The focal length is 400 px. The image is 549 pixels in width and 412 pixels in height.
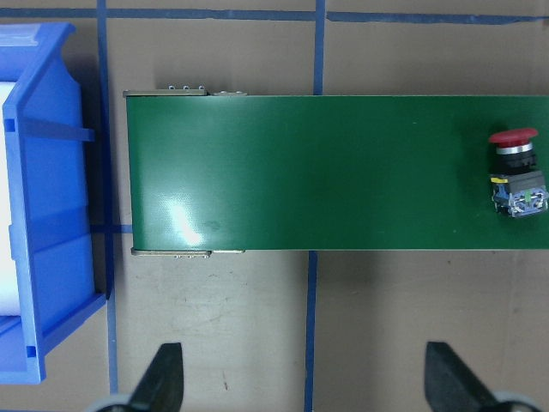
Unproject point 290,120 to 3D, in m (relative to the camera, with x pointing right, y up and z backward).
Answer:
(0.013, 0.084, -0.382)

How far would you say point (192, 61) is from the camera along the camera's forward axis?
0.44 metres

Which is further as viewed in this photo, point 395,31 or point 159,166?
point 395,31

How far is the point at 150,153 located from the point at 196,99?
69mm

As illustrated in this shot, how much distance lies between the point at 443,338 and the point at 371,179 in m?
0.23

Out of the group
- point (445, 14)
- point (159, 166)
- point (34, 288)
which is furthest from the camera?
point (445, 14)

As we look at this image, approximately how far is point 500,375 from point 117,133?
1.778 ft

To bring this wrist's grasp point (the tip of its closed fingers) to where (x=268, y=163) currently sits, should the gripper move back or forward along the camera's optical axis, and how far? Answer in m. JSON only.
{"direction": "forward", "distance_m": 0.228}

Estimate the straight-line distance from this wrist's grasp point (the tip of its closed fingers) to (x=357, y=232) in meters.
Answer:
0.25

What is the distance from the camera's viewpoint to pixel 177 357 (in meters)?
0.14

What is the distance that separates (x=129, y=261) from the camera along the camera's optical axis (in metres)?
0.47

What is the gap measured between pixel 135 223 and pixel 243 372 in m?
0.23

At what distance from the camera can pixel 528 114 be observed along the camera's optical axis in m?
0.38

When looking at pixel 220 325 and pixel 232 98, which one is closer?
pixel 232 98

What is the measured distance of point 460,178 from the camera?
0.39 meters

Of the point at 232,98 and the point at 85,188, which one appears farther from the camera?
the point at 85,188

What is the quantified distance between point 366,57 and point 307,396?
0.41 m

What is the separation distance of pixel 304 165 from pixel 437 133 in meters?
0.13

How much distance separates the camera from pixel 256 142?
385 mm

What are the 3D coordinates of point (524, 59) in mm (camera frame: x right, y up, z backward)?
(276, 165, -442)

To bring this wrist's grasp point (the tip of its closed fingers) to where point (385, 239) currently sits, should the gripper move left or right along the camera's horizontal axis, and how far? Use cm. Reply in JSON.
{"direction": "right", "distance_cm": 9.6}

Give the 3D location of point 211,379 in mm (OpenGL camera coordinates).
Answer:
(-80, -211, -488)

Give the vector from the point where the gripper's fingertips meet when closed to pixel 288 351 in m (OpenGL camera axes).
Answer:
(0.002, -0.117, -0.323)

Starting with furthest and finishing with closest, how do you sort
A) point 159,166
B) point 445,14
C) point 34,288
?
point 445,14 → point 159,166 → point 34,288

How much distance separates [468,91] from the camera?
0.45 m

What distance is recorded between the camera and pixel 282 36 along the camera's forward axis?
0.44 m

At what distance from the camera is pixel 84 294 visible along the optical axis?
44.5 cm
